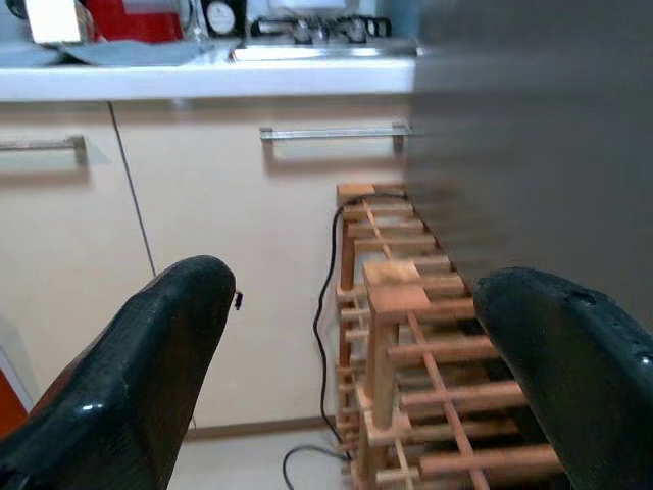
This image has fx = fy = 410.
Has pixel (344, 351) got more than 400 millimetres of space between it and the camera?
Yes
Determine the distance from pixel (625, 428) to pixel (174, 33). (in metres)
1.008 metres
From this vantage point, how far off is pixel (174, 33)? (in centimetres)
87.7 centimetres
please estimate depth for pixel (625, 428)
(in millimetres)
61 millimetres
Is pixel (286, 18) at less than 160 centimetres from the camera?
Yes
